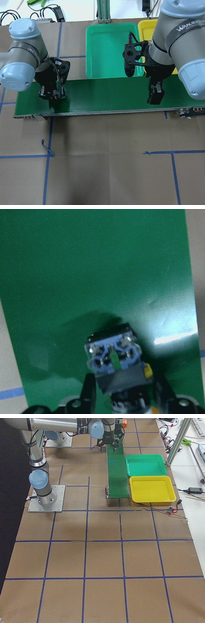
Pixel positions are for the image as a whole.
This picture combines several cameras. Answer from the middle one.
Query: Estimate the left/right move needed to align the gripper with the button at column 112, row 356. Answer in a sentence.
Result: The left/right gap between the gripper fingers and the button at column 112, row 356 measures 0.012 m left.
